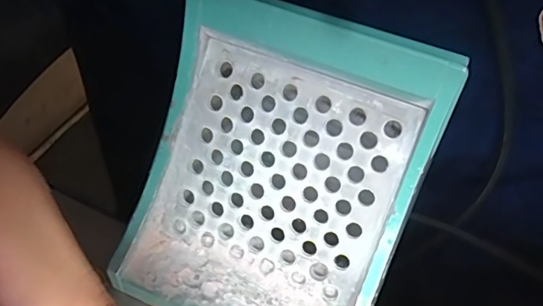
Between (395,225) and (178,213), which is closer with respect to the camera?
(395,225)

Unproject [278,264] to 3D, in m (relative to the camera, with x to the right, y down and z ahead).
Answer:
(0.002, 0.033, 0.143)

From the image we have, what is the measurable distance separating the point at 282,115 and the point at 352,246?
0.136 feet

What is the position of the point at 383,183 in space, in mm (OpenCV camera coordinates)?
(30, 8, 132)

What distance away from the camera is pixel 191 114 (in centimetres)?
14.5

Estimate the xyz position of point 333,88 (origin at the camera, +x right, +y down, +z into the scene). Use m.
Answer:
(0.017, -0.017, 0.133)

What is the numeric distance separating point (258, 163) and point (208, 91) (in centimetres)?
2.5

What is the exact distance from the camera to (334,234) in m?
0.137

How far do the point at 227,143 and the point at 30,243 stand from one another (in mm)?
67

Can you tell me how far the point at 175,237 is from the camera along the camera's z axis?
0.497ft

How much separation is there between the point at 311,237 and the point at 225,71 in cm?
5.3

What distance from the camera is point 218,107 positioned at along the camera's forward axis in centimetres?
14.3

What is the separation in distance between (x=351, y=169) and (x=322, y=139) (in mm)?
11

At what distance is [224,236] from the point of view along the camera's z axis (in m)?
0.146

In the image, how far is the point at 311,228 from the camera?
5.46 inches

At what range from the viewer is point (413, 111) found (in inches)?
5.01

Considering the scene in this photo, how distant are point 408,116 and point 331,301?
0.056 metres

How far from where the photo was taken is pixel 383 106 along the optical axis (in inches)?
5.09

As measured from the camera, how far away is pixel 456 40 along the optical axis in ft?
0.781

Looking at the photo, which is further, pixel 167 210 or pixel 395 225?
pixel 167 210
